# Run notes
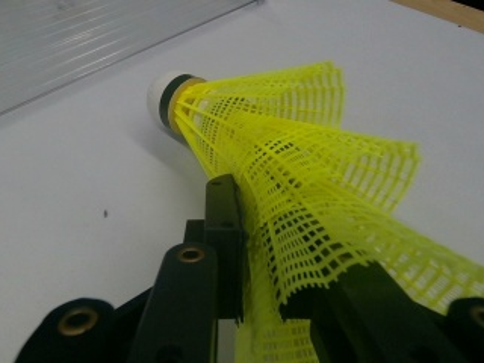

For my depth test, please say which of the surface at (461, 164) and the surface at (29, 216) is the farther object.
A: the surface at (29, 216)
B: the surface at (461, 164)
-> B: the surface at (461, 164)
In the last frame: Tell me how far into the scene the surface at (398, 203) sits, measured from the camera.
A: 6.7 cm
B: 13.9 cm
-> B: 13.9 cm
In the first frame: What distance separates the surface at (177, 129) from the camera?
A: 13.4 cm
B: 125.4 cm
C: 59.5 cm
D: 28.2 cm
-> A: 13.4 cm
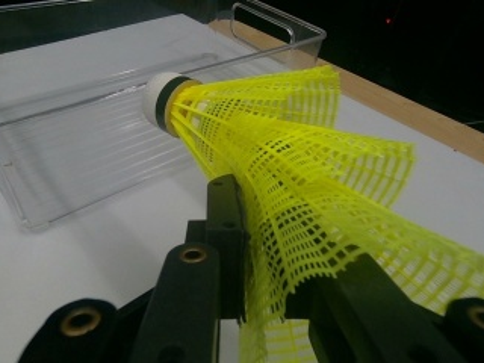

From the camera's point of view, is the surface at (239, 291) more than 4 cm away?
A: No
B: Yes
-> B: Yes
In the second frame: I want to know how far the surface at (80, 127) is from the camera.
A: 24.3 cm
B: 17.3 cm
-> B: 17.3 cm
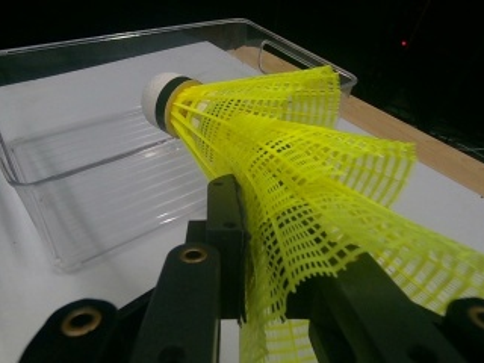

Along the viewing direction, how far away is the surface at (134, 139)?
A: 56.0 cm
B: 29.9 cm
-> B: 29.9 cm
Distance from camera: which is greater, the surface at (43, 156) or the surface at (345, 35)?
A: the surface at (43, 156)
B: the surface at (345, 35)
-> B: the surface at (345, 35)
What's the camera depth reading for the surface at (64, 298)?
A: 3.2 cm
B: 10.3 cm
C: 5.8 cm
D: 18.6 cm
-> D: 18.6 cm
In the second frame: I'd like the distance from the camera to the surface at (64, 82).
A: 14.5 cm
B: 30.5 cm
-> B: 30.5 cm
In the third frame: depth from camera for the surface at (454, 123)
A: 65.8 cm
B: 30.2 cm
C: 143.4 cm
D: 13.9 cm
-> C: 143.4 cm
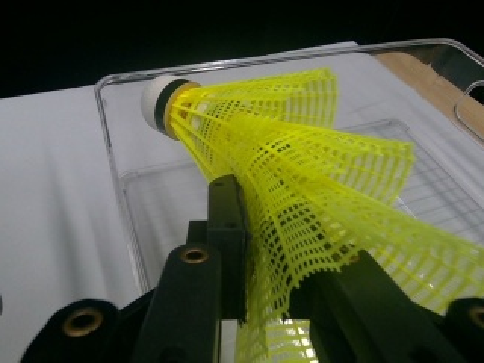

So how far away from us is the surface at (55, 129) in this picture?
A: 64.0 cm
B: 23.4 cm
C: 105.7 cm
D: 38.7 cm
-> B: 23.4 cm
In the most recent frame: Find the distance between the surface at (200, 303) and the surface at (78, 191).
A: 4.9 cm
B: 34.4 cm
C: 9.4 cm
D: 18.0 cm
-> D: 18.0 cm
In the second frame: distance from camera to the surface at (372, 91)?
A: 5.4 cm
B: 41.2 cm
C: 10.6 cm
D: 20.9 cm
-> B: 41.2 cm
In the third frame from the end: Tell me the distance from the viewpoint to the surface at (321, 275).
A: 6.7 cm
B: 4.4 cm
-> A: 6.7 cm
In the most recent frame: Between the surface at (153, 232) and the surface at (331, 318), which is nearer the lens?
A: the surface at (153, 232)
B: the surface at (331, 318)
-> B: the surface at (331, 318)
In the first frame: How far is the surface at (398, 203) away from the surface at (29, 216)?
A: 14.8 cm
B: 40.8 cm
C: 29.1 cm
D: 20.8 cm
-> A: 14.8 cm
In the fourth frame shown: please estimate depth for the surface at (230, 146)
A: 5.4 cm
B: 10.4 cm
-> B: 10.4 cm
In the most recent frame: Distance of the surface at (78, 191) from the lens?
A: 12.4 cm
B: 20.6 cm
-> B: 20.6 cm
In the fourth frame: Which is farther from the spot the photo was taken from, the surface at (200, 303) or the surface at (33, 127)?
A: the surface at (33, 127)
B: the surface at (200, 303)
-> A: the surface at (33, 127)
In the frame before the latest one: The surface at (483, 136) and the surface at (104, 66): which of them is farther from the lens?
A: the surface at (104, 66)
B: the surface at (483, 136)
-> B: the surface at (483, 136)
